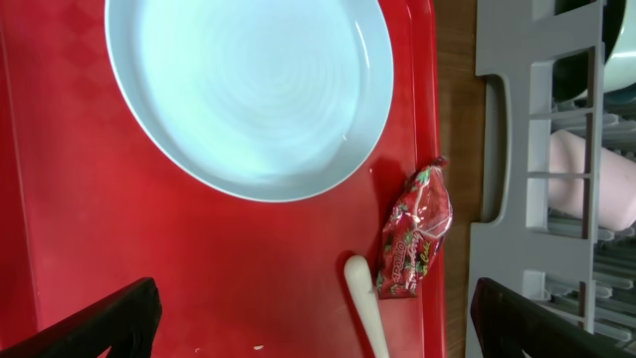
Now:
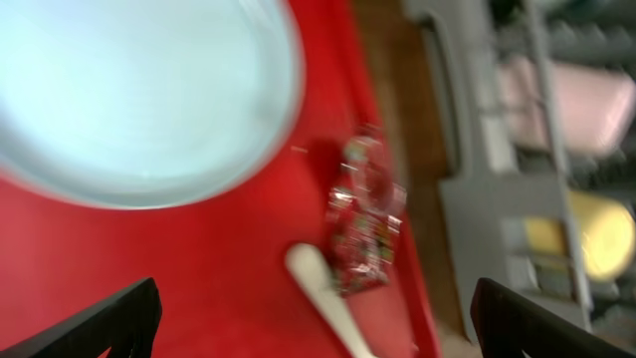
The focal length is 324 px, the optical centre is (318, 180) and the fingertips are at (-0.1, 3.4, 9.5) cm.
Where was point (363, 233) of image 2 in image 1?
[408, 248]
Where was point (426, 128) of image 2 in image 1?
[472, 171]
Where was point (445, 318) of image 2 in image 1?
[451, 346]
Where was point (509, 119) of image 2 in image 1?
[550, 184]
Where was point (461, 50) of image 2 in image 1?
[523, 115]
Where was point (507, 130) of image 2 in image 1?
[546, 193]
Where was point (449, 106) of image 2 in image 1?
[495, 158]
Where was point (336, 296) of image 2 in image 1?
[375, 301]
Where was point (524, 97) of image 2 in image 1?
[567, 168]
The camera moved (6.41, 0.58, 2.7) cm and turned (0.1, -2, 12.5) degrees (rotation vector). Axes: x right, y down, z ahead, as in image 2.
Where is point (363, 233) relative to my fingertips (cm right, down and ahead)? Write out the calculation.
Same point in image 1: (408, 248)
Lens distortion: small
Corrected for the turn = (408, 248) rotated by (-0.1, 2, -12.5) degrees = (433, 227)
Parallax in x = 433 − 363 = 70 px
Pixels from centre = 433 − 318 = 115 px
Depth = (focal length × move right − pixels from centre × move ahead) ÷ parallax = (324 × 6.41 − 115 × 2.7) ÷ 70 = (2076.84 − 310.5) ÷ 70 = 1766.34 ÷ 70 = 25.2 cm
Right of the camera = (x − centre x) × depth ÷ focal length = (363 − 318) × 25.2 ÷ 324 = 3.5 cm
Down from the camera = (y − centre y) × depth ÷ focal length = (233 − 180) × 25.2 ÷ 324 = 4.1 cm
Offset = (right, down, depth) − fingertips = (3.5, 4.1, 25.2) − (-0.1, 3.4, 9.5) = (3.6, 0.7, 15.7) cm
If I closed now, would that point be between the fingertips? no
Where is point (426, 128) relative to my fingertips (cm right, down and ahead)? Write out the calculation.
Same point in image 1: (472, 171)
Lens distortion: small
Corrected for the turn = (472, 171) rotated by (-0.1, 2, -12.5) degrees = (480, 136)
Parallax in x = 480 − 426 = 54 px
Pixels from centre = 480 − 318 = 162 px
Depth = (focal length × move right − pixels from centre × move ahead) ÷ parallax = (324 × 6.41 − 162 × 2.7) ÷ 54 = (2076.84 − 437.4) ÷ 54 = 1639.44 ÷ 54 = 30.4 cm
Right of the camera = (x − centre x) × depth ÷ focal length = (426 − 318) × 30.4 ÷ 324 = 10.1 cm
Down from the camera = (y − centre y) × depth ÷ focal length = (128 − 180) × 30.4 ÷ 324 = -4.9 cm
Offset = (right, down, depth) − fingertips = (10.1, -4.9, 30.4) − (-0.1, 3.4, 9.5) = (10.2, -8.3, 20.9) cm
If I closed now, would that point be between the fingertips? no
